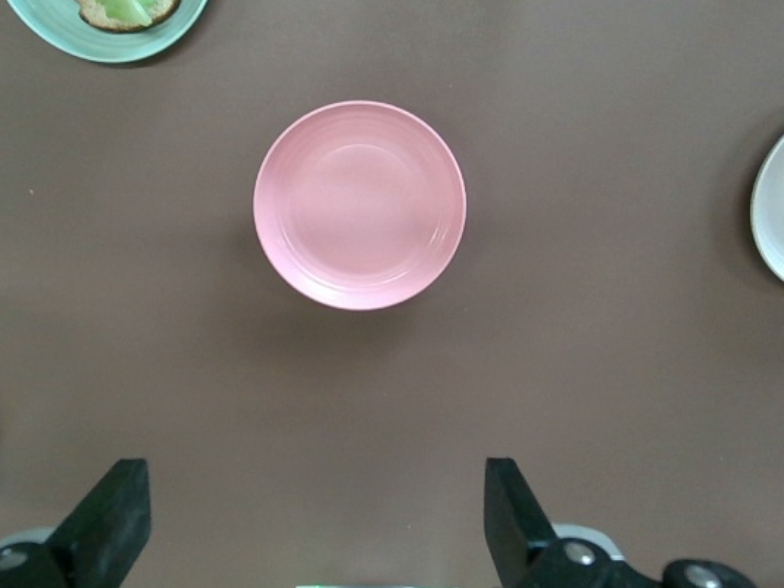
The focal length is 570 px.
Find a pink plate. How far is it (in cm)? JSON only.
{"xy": [359, 202], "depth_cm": 55.5}
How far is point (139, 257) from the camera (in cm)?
57.4
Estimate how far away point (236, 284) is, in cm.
58.0
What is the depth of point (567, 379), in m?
0.600
